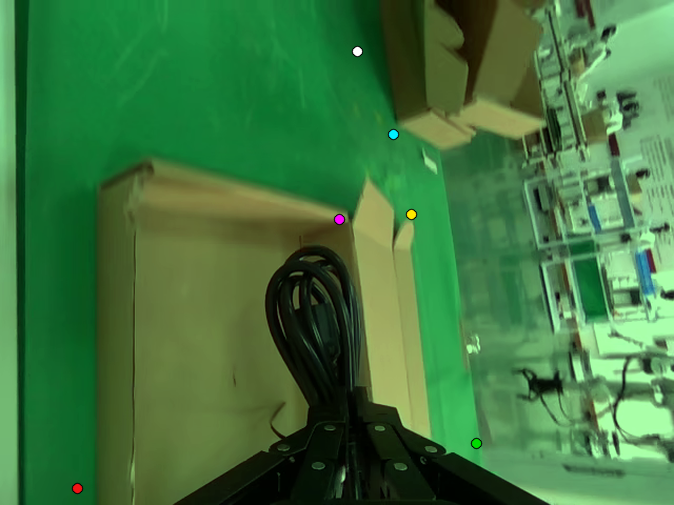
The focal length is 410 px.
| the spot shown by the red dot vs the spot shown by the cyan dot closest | the spot shown by the red dot |
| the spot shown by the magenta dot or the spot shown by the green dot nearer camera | the spot shown by the magenta dot |
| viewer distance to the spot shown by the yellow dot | 56 centimetres |
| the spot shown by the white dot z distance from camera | 50 centimetres |
